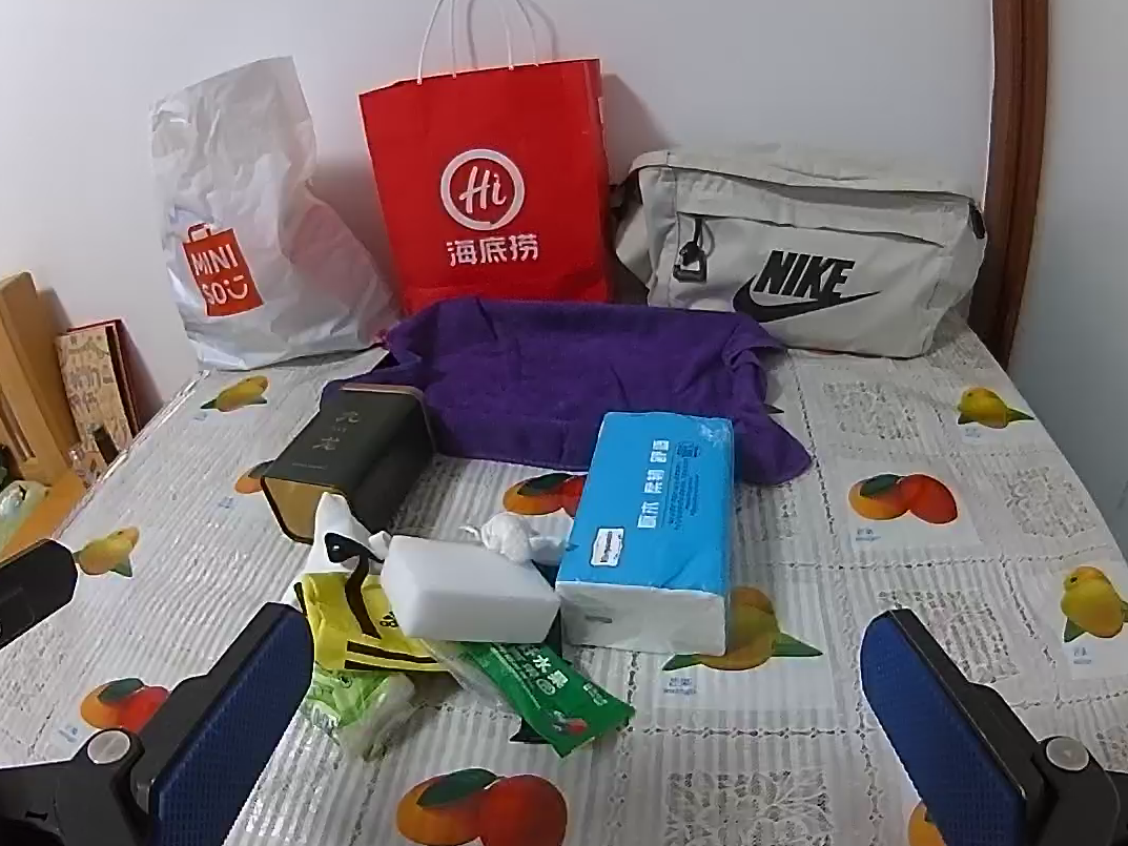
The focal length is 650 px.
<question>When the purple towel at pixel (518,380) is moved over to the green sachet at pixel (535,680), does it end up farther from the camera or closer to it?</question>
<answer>Closer.</answer>
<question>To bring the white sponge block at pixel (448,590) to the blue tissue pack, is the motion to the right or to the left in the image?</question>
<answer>Right.</answer>
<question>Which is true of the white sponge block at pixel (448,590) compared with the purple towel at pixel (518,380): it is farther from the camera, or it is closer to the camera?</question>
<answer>Closer.</answer>
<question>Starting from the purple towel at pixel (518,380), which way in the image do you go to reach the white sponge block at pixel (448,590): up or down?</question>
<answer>Down.</answer>
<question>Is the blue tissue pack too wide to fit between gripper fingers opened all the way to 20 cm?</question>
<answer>Nope.</answer>
